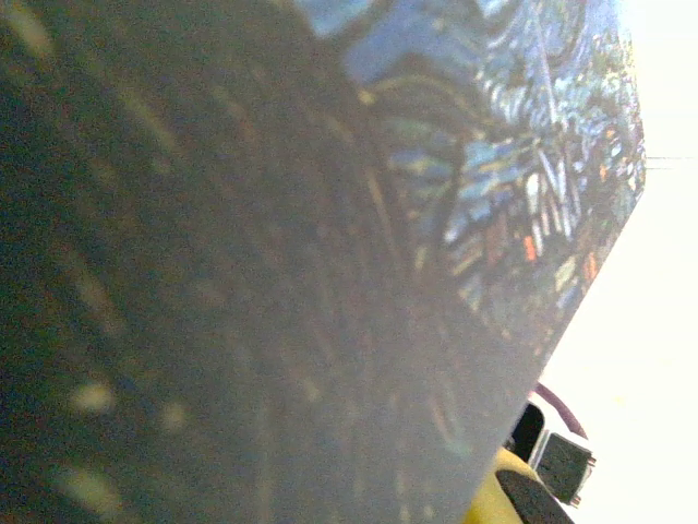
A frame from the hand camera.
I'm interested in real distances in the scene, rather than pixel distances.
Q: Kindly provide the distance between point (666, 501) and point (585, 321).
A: About 26.9 centimeters, straight-line.
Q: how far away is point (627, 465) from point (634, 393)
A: Just about 10.6 centimeters.
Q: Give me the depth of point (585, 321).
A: Roughly 70.4 centimeters.
